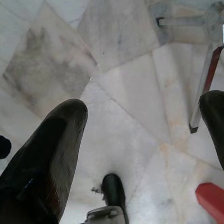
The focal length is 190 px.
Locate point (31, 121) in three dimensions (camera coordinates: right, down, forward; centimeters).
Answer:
(-28.9, 3.3, 69.0)

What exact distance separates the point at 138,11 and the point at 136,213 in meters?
0.72

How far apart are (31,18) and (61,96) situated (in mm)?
331

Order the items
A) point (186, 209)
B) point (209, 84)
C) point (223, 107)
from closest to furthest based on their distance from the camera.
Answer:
point (223, 107) < point (209, 84) < point (186, 209)

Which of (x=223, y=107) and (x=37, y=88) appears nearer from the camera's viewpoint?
(x=223, y=107)

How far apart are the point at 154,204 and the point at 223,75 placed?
1.672 ft

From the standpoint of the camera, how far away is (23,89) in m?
0.70

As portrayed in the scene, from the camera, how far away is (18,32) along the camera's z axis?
725 mm

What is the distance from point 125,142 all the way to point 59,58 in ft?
1.28

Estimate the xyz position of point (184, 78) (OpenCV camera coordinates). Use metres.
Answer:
(0.259, -0.120, 0.658)

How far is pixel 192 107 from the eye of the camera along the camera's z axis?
2.124ft

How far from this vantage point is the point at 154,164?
2.106 ft

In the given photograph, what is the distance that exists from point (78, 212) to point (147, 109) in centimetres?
42.5

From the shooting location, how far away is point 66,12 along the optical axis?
71.3 centimetres

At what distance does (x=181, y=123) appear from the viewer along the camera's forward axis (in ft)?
2.12

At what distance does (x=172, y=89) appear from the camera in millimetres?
658

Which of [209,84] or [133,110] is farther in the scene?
[133,110]

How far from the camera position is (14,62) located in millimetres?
716

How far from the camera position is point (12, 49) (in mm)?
721

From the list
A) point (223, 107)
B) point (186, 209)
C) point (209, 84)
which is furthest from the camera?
point (186, 209)

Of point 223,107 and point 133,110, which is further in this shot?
point 133,110

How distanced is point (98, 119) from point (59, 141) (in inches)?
23.81

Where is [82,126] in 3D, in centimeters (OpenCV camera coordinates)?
(-1.5, 0.8, 10.0)
